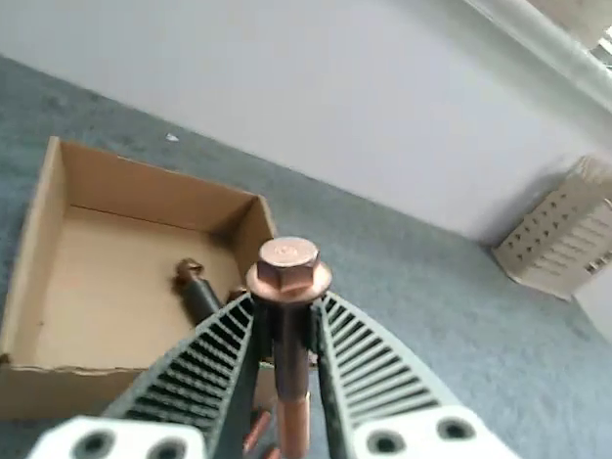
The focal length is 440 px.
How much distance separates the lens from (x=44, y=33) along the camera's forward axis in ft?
1.27

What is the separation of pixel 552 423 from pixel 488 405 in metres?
0.09

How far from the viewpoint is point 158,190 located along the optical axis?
31.9cm

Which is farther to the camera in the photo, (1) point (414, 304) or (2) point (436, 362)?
(1) point (414, 304)

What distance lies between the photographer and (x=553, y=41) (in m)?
0.45

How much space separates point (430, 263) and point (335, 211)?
5.38 inches

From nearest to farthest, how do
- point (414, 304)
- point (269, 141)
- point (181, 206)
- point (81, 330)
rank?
point (81, 330), point (181, 206), point (414, 304), point (269, 141)

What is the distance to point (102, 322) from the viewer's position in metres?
0.26

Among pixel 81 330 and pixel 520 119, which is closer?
pixel 81 330

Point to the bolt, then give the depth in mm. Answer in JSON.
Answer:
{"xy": [288, 338], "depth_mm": 117}

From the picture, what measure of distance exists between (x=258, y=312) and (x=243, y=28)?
368 millimetres

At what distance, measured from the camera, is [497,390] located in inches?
16.28

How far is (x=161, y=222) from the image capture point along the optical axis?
1.118 ft

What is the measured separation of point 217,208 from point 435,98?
0.29 metres

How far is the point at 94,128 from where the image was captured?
39.0cm

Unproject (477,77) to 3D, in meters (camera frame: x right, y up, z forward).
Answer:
(0.188, 0.166, 0.486)

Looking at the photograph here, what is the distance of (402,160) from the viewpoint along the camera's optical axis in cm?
54.3

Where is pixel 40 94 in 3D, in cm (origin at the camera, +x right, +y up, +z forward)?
(-23.2, 11.8, 38.6)
